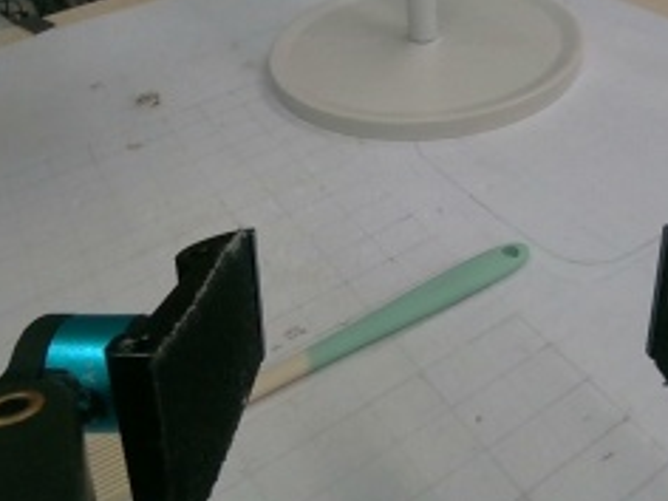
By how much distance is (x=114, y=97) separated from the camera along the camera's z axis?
432 mm

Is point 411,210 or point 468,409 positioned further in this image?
point 411,210

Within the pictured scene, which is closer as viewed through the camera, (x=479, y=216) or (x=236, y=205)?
(x=479, y=216)

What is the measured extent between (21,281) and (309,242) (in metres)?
0.139

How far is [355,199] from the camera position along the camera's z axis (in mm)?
314

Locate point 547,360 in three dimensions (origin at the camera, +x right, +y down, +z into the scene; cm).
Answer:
(8.1, 4.2, 22.7)

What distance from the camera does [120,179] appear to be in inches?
14.12

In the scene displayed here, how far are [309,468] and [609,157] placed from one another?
216 millimetres

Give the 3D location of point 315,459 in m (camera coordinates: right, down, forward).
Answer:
(-0.006, 0.073, 0.215)

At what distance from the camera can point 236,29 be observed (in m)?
0.488

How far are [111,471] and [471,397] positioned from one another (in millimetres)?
128

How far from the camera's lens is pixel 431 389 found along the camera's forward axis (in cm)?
22.7

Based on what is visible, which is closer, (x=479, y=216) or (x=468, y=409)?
(x=468, y=409)

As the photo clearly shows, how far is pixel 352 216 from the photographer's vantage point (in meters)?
0.305

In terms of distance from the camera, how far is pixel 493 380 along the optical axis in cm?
22.5

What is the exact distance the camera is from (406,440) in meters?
0.214

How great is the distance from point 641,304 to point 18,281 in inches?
11.12
